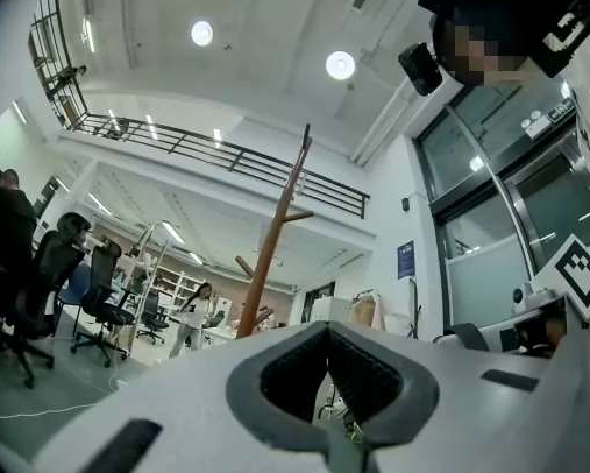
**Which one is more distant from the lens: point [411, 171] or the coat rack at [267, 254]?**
point [411, 171]

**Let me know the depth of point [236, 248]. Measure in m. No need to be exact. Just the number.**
5.0

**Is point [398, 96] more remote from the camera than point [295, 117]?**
No.

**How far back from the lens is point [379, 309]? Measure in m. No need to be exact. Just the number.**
1.5

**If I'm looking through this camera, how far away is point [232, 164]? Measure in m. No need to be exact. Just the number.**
3.1

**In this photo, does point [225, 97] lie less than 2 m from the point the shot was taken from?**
No.

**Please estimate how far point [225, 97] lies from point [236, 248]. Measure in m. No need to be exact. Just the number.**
4.0

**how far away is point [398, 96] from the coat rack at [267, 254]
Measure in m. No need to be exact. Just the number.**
4.1

